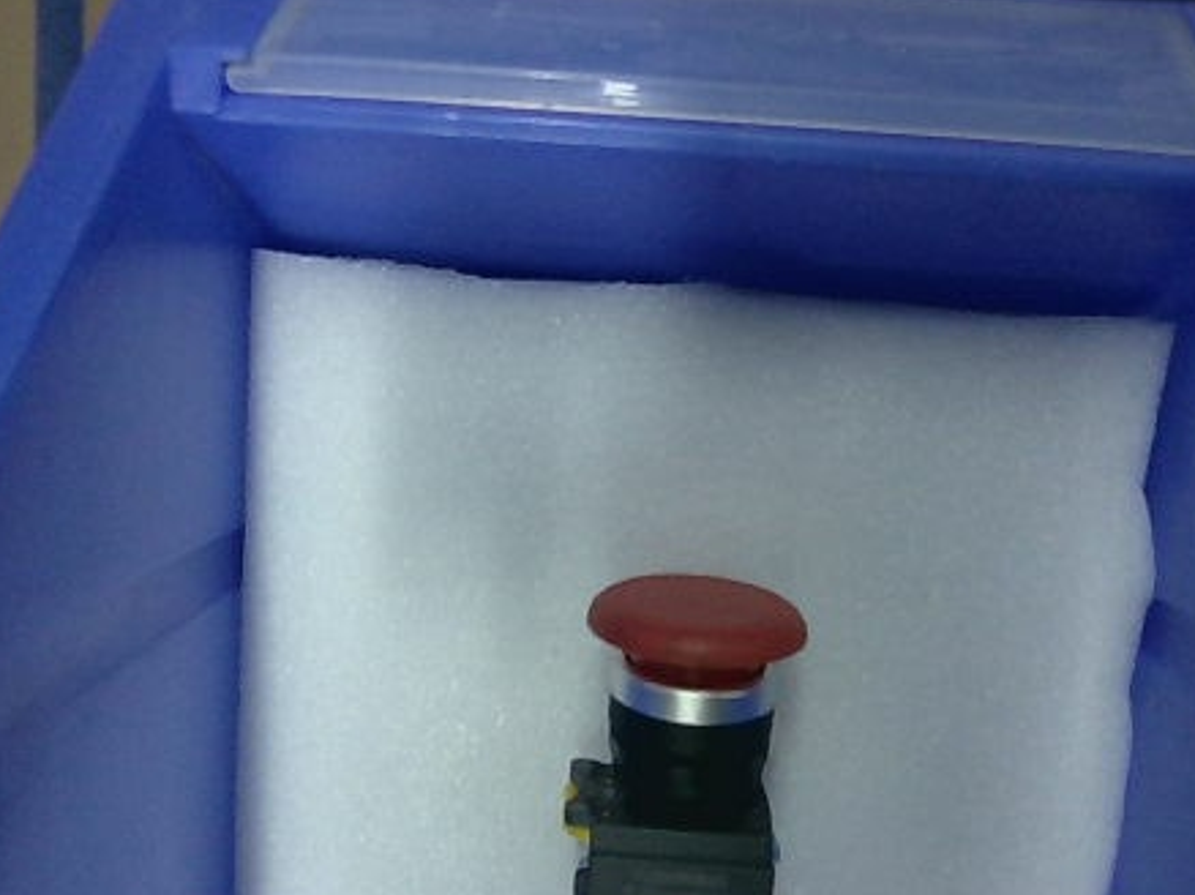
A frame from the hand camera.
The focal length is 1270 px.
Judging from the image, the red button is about 3.7 centimeters long.
